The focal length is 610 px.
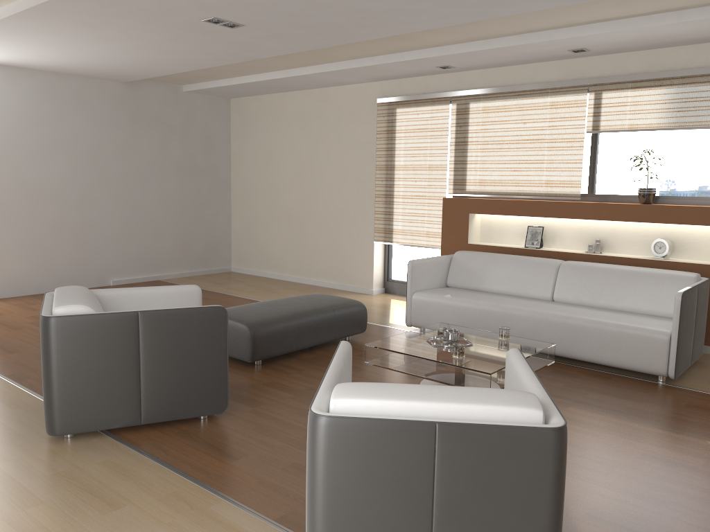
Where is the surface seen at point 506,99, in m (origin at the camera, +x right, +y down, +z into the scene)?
(1.50, -1.65, 6.10)

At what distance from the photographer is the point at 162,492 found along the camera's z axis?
2626 millimetres

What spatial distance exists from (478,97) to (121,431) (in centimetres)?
472

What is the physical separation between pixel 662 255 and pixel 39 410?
491 cm

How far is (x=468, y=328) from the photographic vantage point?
4.46 meters

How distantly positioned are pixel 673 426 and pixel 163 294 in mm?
3121

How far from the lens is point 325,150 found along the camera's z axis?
775 cm

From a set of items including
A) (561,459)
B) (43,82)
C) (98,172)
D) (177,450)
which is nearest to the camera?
(561,459)

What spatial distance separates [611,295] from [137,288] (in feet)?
11.7

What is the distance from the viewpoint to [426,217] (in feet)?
22.4

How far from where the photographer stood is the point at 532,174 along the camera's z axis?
19.7 ft

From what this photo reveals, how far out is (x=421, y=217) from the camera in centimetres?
688

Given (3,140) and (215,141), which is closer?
(3,140)

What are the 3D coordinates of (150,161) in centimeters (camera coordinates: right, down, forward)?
(-265, -136, 799)

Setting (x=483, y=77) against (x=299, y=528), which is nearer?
(x=299, y=528)

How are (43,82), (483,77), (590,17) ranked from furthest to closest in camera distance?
1. (43,82)
2. (483,77)
3. (590,17)

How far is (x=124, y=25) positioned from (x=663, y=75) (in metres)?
4.39

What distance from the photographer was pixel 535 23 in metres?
4.77

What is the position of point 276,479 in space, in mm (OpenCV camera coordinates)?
(-351, 961, 2764)

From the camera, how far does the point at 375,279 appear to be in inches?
294

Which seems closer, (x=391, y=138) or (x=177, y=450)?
(x=177, y=450)

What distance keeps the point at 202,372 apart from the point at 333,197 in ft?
15.3

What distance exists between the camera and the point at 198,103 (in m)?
8.45
